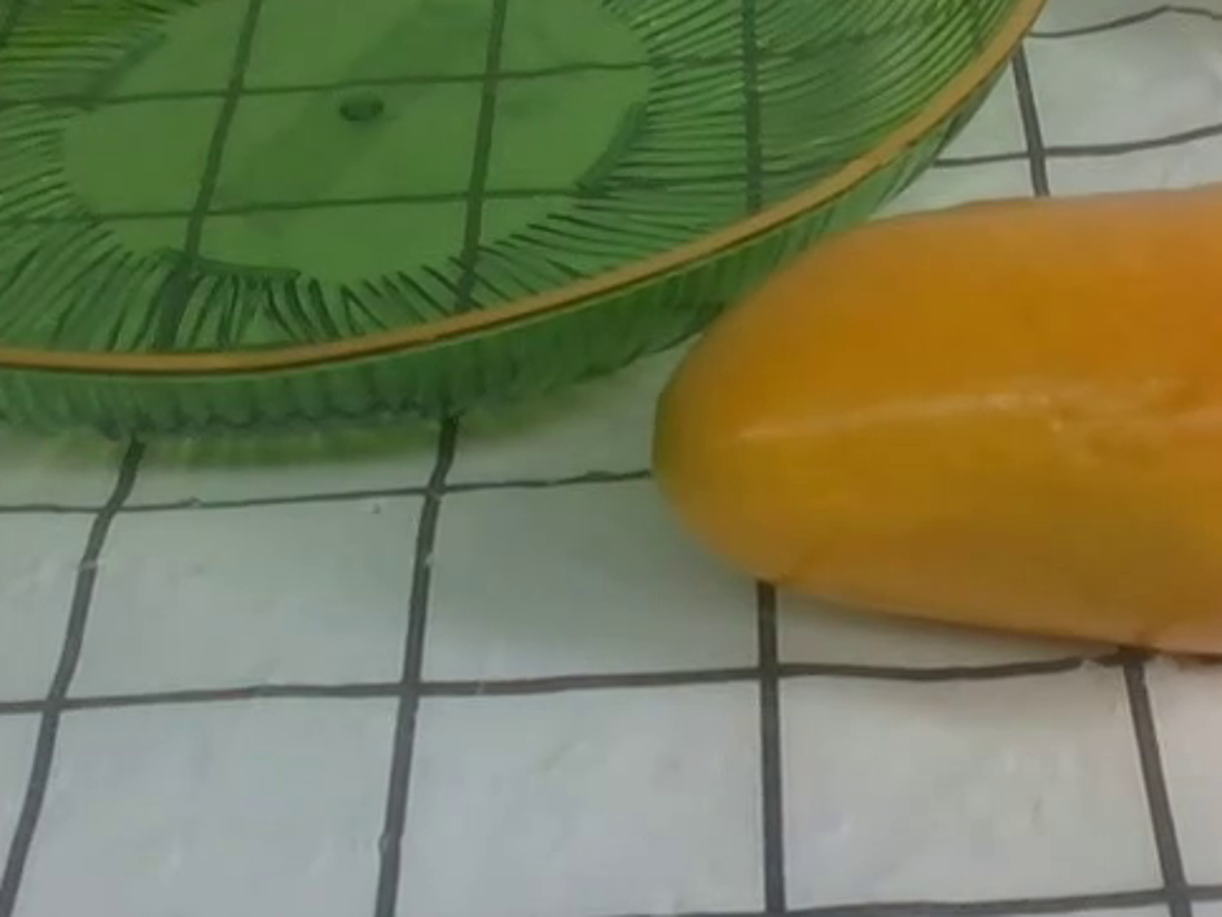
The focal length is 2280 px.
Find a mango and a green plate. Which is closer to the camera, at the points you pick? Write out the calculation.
Mango: at (1150, 409), depth ≈ 26.5 cm
Green plate: at (245, 366), depth ≈ 30.1 cm
Comparison: 26.5 < 30.1
Closer to the camera: mango
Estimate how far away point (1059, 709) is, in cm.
29.1
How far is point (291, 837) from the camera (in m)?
0.286
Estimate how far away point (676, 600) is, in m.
0.311
